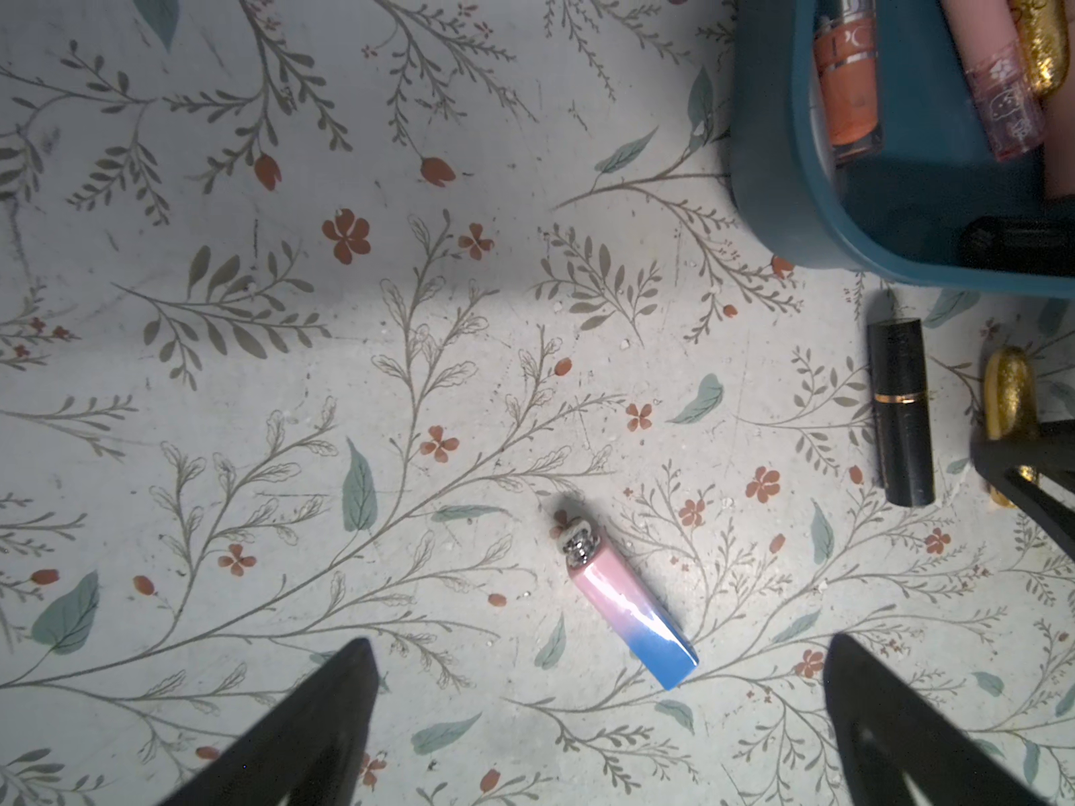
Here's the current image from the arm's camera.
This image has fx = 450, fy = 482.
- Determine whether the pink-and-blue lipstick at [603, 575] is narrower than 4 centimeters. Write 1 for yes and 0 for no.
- 1
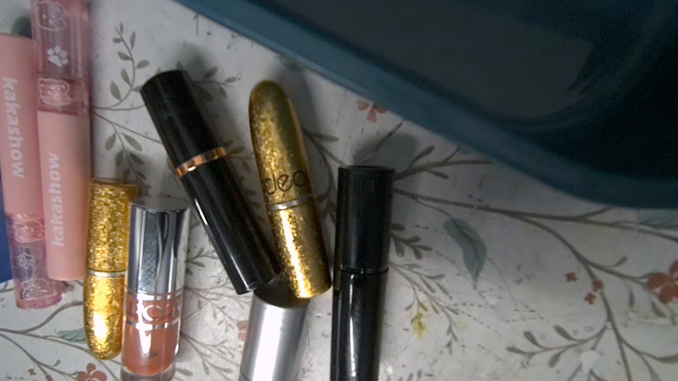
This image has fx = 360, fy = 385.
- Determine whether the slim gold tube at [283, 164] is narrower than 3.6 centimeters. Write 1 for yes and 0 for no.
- 1
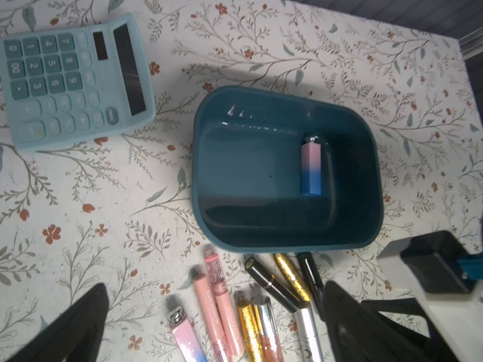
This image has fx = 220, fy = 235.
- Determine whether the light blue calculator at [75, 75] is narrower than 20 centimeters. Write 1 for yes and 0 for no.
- 1
